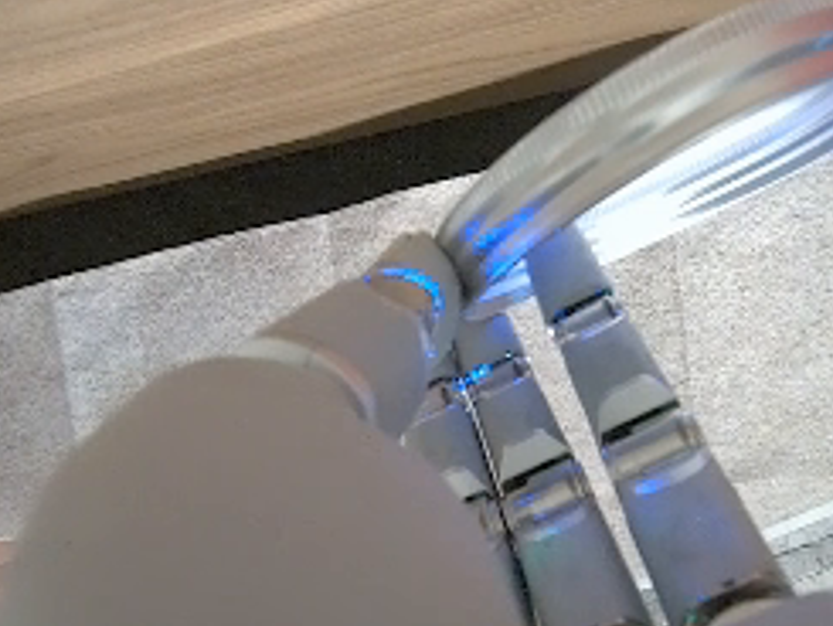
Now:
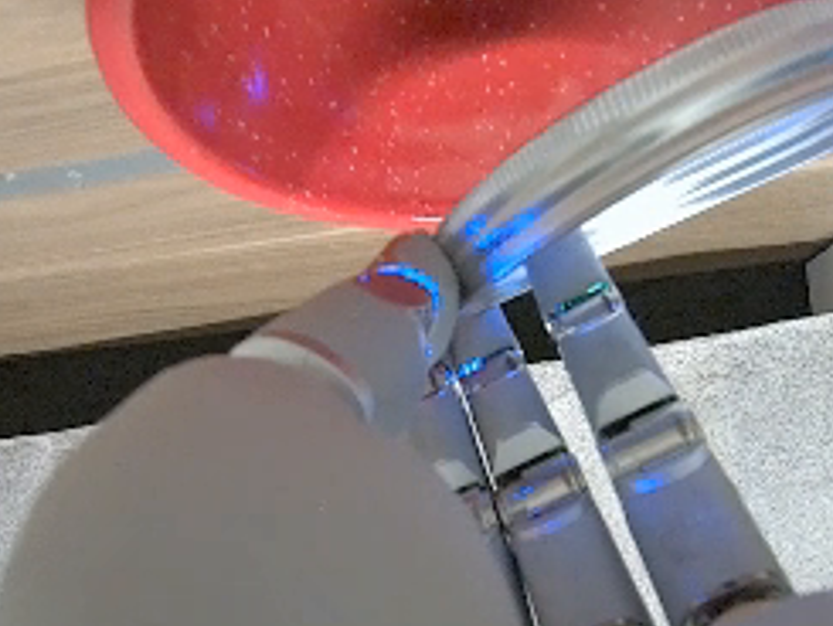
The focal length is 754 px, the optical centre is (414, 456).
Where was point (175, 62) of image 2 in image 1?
out of view
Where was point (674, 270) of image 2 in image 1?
out of view
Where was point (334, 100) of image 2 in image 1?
out of view
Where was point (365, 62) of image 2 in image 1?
out of view
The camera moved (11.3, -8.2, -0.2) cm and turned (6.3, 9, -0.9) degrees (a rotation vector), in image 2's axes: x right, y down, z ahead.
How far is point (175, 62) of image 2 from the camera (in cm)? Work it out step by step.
Match in image 1: out of view, so can't triangulate
Depth ≈ 15.2 cm
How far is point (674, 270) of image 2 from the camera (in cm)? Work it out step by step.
Match in image 1: out of view, so can't triangulate
Depth ≈ 50.6 cm
